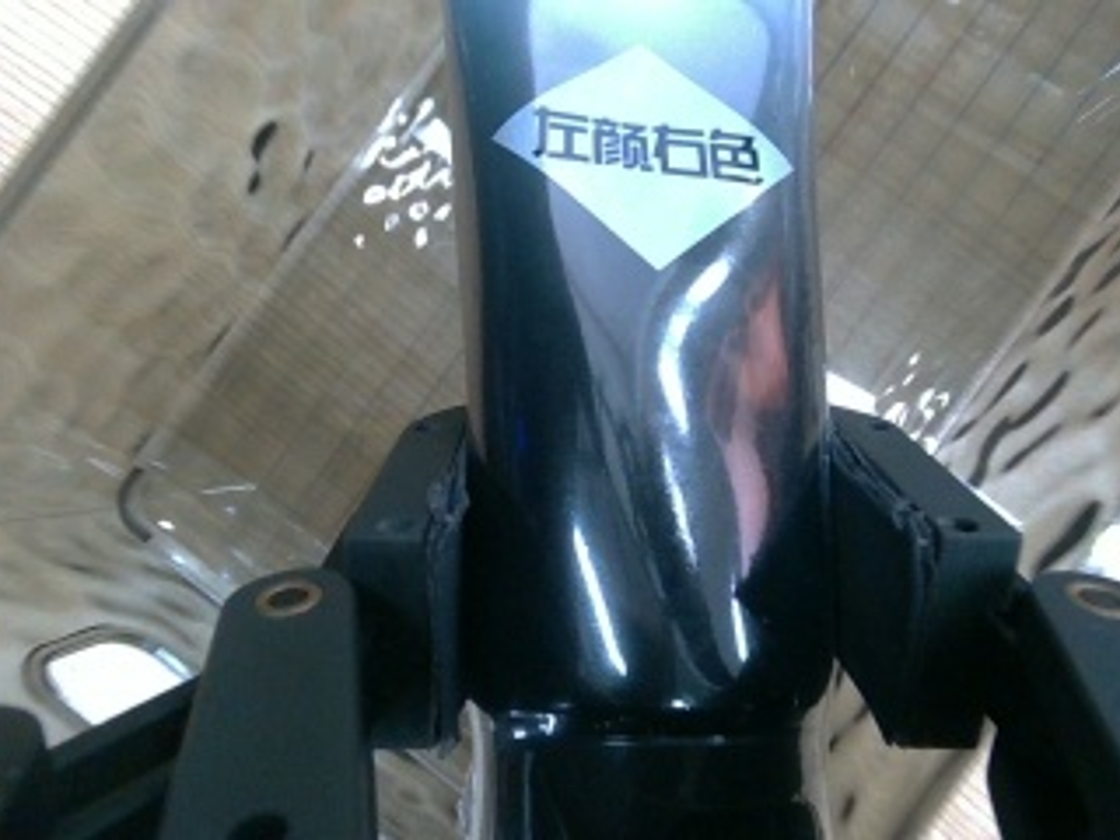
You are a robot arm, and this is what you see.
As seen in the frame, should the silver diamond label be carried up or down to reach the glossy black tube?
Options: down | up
down
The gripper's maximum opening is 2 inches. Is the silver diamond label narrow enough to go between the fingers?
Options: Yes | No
Yes
